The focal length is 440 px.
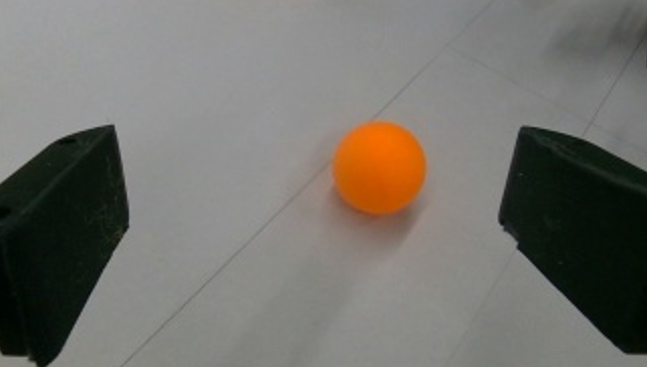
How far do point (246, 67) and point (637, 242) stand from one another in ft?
0.706

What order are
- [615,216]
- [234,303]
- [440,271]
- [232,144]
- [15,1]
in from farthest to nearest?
[15,1] > [232,144] > [440,271] > [234,303] > [615,216]

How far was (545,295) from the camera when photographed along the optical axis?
19.4 cm

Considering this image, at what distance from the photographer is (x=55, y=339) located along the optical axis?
0.224 ft

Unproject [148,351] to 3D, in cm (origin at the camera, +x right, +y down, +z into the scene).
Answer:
(-6.6, 6.3, 15.8)

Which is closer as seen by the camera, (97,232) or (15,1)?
(97,232)

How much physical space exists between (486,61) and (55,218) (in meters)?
0.268

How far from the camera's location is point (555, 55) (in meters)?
0.291

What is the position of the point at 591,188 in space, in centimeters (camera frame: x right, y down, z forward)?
(4.5, 0.1, 7.7)

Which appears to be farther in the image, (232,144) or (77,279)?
(232,144)

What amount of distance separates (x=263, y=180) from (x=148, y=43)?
0.389 ft

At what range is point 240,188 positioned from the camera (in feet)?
0.667

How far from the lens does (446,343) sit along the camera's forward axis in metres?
0.177

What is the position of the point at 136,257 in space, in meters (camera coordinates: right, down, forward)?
(-0.079, 0.031, 0.177)

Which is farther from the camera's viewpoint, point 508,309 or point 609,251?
point 508,309

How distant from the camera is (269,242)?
19.0 cm

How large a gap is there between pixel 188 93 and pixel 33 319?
18.4 cm

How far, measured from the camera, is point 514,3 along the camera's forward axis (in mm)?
320

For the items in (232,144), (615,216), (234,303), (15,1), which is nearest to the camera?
(615,216)

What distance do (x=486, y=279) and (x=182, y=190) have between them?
141 millimetres

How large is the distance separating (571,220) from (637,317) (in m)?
0.018

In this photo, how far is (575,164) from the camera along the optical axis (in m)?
0.080

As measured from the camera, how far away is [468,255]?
0.201 m
